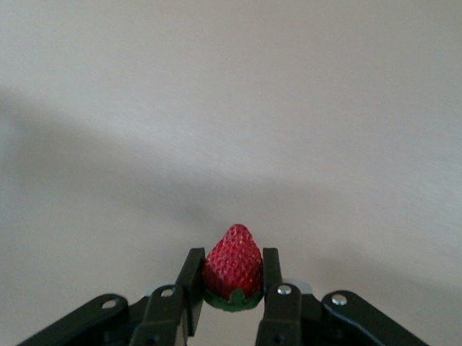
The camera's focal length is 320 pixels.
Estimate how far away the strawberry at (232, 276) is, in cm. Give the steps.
Actual size ≈ 3.7 cm
Endpoints: (232, 225), (232, 310)
Apparent size = 310 - 225 = 85 px
Depth = focal length × actual size / apparent size = 320 × 3.7 / 85 = 13.9 cm
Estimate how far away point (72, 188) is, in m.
0.32
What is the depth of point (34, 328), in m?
0.30
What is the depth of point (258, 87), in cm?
27.3
